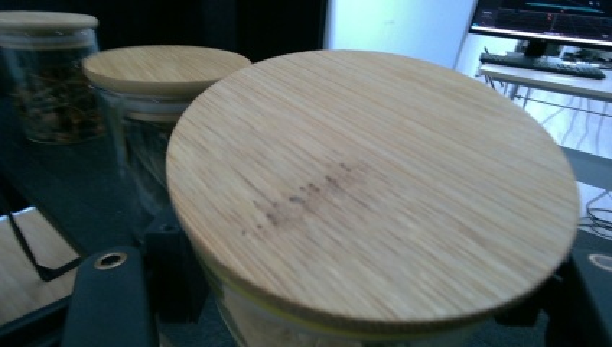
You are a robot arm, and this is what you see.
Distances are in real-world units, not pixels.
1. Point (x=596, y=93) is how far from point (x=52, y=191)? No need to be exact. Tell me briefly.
Straight line: 1.5 m.
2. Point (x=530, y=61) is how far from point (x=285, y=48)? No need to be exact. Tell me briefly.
Straight line: 1.1 m.
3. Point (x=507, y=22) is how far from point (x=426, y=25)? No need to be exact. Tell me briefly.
Straight line: 0.3 m.
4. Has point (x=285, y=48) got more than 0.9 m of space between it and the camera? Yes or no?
Yes.
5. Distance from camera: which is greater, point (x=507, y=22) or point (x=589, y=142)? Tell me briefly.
It's point (x=589, y=142).
